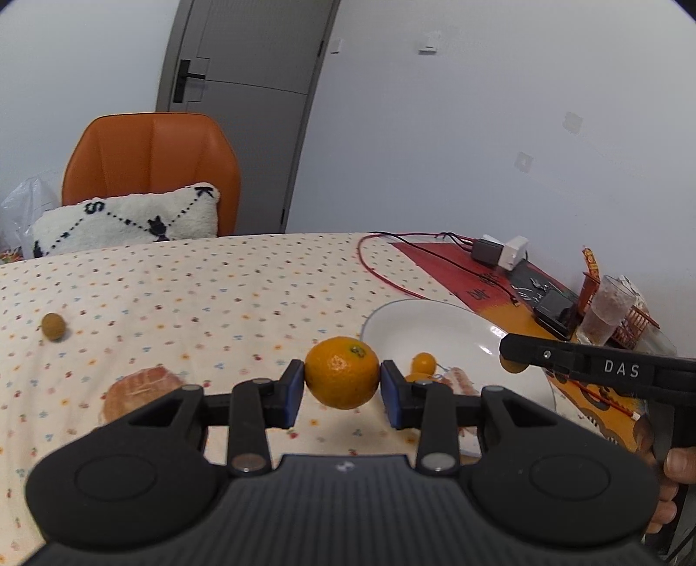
<question>Which is at less depth: the table located at column 183, row 278 or the mandarin located at column 342, row 372?</question>
<answer>mandarin</answer>
<question>Could you check which is nearer to the camera, the white plate located at column 439, row 322 or the spot at pixel column 496, row 259?</question>
<answer>white plate located at column 439, row 322</answer>
<question>Which is the far one, the spot at pixel column 541, row 395 or the spot at pixel column 246, row 69?</question>
<answer>spot at pixel column 246, row 69</answer>
